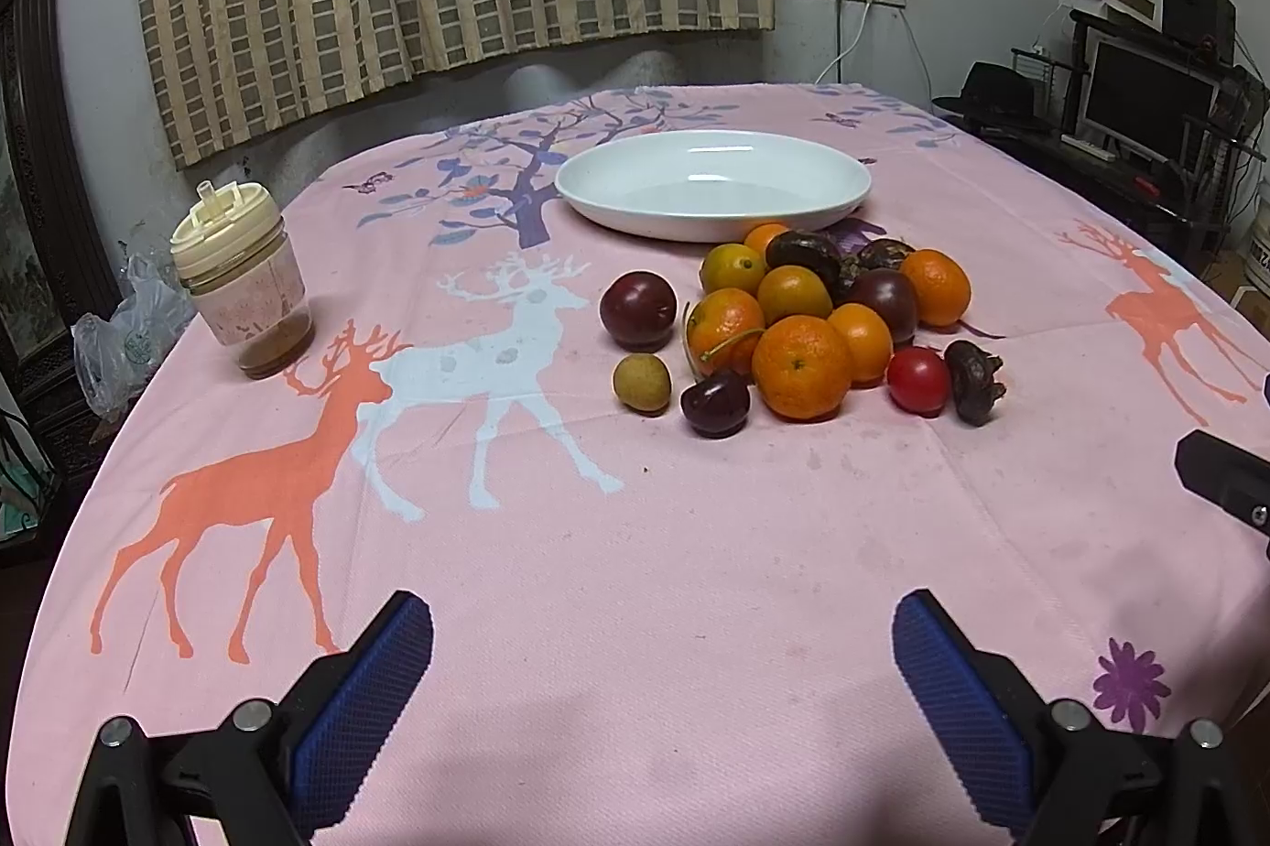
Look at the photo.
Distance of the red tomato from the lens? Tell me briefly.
The red tomato sits about 235 mm away.

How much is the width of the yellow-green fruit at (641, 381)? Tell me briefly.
The yellow-green fruit at (641, 381): about 25 mm.

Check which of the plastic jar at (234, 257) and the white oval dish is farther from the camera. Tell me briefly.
The more distant is the white oval dish.

